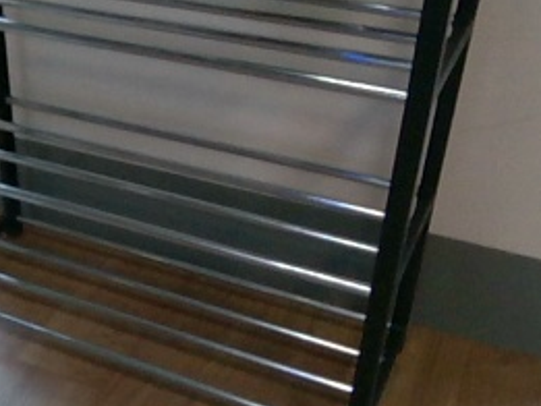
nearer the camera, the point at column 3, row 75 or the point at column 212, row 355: the point at column 212, row 355
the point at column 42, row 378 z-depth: 82.4 centimetres
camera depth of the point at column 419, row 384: 87.3 centimetres
